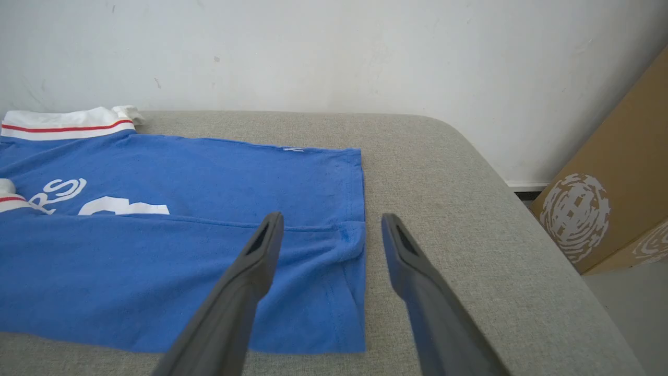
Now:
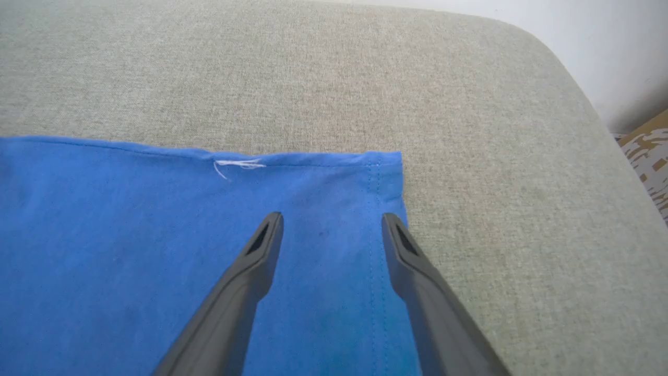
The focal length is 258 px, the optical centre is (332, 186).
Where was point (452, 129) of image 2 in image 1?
[387, 176]
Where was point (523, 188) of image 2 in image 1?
[429, 203]
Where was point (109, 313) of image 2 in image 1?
[213, 266]
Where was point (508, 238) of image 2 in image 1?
[420, 227]
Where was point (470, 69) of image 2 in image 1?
[399, 145]
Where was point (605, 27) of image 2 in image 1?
[501, 112]
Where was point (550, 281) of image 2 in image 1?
[445, 246]
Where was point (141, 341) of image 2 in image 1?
hidden
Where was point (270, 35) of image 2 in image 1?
[281, 134]
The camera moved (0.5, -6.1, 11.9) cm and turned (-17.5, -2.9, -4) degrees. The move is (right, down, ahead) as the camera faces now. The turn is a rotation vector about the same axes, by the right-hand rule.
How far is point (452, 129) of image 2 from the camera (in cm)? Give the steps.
Match in image 1: (387, 176)
Lens distortion: small
With the camera's turn undone = (387, 176) rotated by (17.5, 2.9, 4) degrees = (408, 98)
Shift in x = 408 - 452 = -44 px
Pixels from centre = 408 - 332 = 76 px
Depth = (focal length * move right - pixels from centre * move ahead) / shift = (258 * 0.5 - 76 * 11.9) / (-44) = (129 - 904.4) / (-44) = -775.4 / (-44) = 17.6 cm
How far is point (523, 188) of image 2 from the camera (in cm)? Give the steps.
Match in image 1: (429, 203)
Lens distortion: small
With the camera's turn undone = (429, 203) rotated by (17.5, 2.9, 4) degrees = (448, 130)
Shift in x = 448 - 523 = -75 px
Pixels from centre = 448 - 332 = 116 px
Depth = (focal length * move right - pixels from centre * move ahead) / shift = (258 * 0.5 - 116 * 11.9) / (-75) = (129 - 1380.4) / (-75) = -1251.4 / (-75) = 16.7 cm
